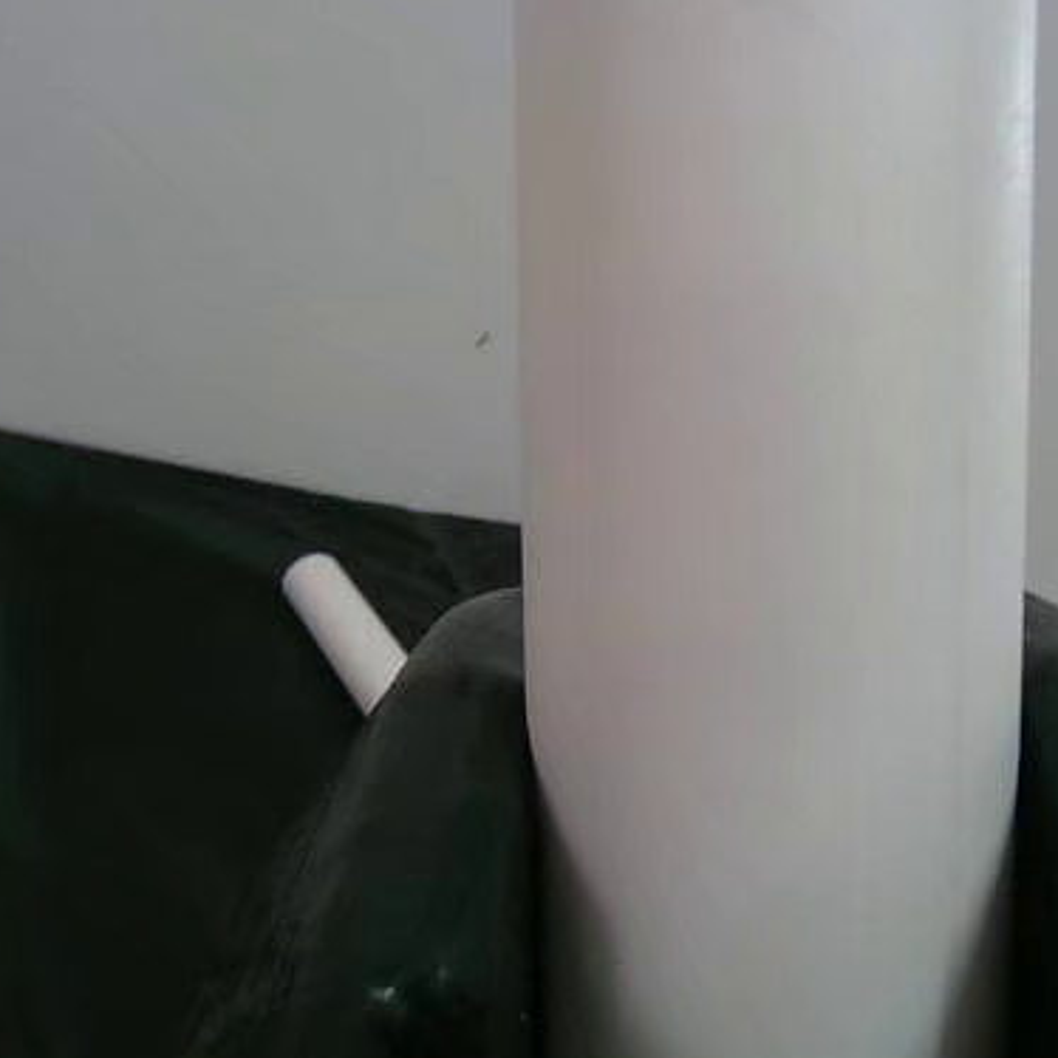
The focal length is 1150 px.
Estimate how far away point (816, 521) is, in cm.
6.1
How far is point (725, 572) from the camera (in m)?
0.061
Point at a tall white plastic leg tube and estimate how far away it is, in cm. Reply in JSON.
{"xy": [776, 69], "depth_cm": 5.9}
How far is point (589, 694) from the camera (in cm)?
6.5
